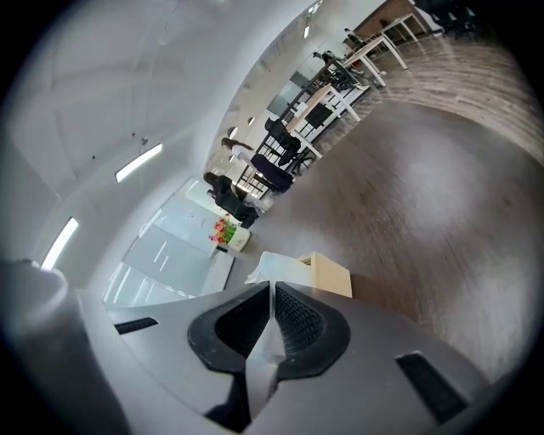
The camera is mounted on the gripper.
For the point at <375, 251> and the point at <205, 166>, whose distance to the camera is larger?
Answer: It would be the point at <205, 166>.
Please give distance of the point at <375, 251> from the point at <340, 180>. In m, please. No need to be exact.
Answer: Roughly 0.2 m.
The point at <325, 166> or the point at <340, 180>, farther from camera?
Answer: The point at <325, 166> is deeper.
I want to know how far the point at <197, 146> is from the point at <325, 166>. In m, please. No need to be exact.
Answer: Best guess: 4.0 m.
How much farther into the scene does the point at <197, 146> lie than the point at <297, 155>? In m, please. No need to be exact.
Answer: Close to 0.7 m.
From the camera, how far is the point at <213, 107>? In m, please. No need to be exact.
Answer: Somewhere near 2.3 m.
